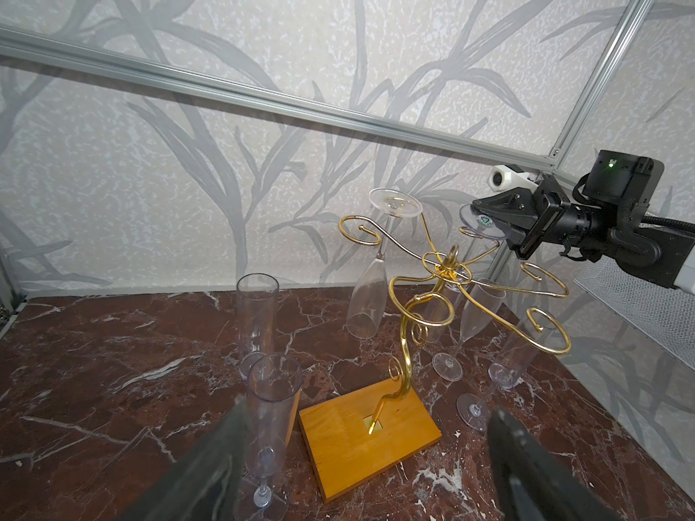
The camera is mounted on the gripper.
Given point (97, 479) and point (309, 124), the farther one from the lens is point (309, 124).
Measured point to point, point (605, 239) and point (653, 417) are 54 cm apart.
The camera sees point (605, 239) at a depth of 37 cm.
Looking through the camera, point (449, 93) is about 63 cm away.
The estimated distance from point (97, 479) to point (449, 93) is 84 cm.
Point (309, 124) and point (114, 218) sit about 40 cm from each other.
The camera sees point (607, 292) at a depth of 60 cm.
